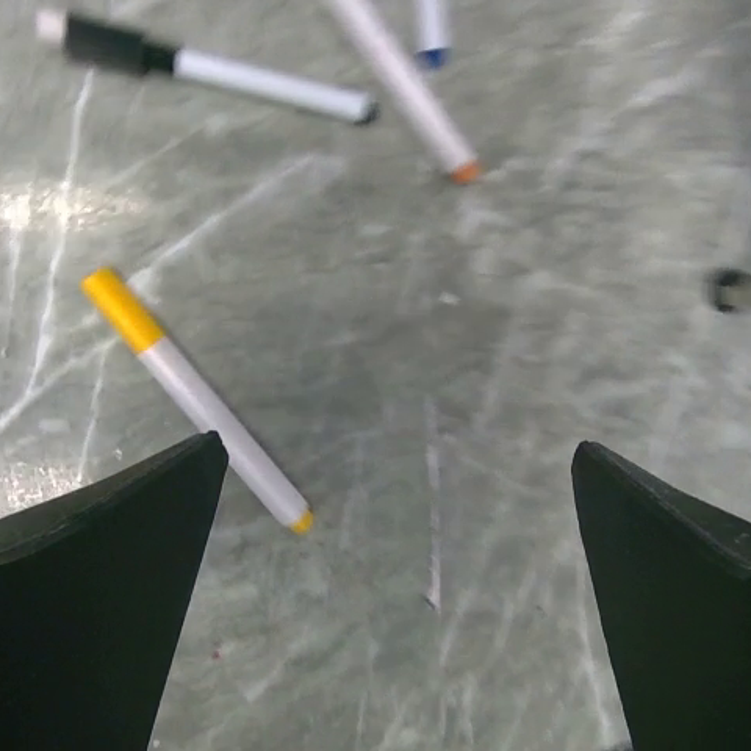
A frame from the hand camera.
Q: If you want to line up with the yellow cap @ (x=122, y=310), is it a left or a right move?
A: left
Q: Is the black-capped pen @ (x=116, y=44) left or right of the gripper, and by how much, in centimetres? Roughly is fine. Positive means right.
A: -9
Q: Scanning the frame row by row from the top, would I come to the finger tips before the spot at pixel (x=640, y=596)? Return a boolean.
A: true
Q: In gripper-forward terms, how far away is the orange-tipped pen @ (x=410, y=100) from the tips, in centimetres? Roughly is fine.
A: 15
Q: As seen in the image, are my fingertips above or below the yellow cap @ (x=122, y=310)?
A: below
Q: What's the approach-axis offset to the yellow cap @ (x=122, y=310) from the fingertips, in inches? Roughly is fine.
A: 3
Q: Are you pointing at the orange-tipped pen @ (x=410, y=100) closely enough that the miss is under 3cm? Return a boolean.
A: true
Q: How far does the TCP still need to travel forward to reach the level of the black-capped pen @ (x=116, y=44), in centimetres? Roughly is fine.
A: 13
